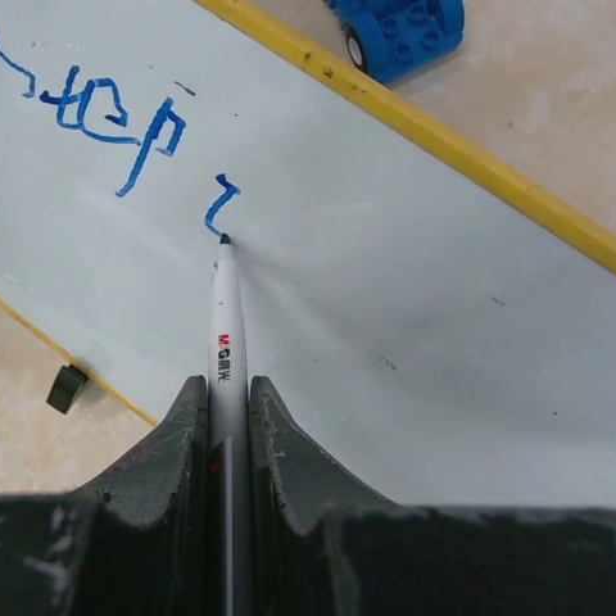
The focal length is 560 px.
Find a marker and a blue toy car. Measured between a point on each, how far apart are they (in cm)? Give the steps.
Marker: at (227, 375), depth ≈ 13.8 cm
Blue toy car: at (402, 32), depth ≈ 29.3 cm
Difference in the image plane ≈ 18.6 cm
Depth difference = 29.3 - 13.8 = 15.5 cm
Distance = √(difference in the image plane² + depth difference²) = √(18.6² + 15.5²) = 24.2 cm
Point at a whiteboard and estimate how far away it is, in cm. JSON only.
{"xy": [496, 381], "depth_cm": 16.0}
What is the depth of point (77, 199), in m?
0.211
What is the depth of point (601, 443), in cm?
15.3
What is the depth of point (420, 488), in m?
0.206
